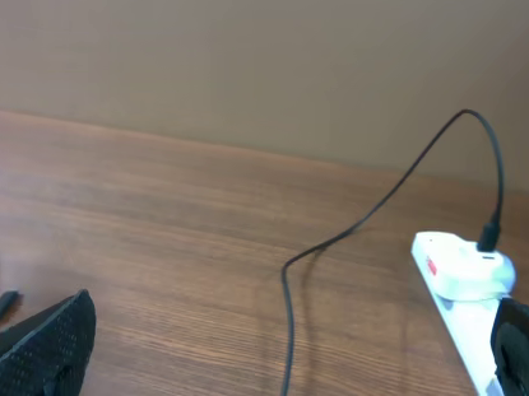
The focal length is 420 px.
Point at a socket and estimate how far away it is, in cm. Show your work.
Location: (464, 321)
Edge pixels: (442, 318), (514, 284)
Apparent span = √((514 - 442)² + (318 - 284)²) = 80 px
Real span ≈ 6.5 cm
Depth = focal length · real span / apparent span = 420 · 6.5 / 80 = 34.1 cm
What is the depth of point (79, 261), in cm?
36.6
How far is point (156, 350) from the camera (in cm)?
29.4
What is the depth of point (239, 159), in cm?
59.0
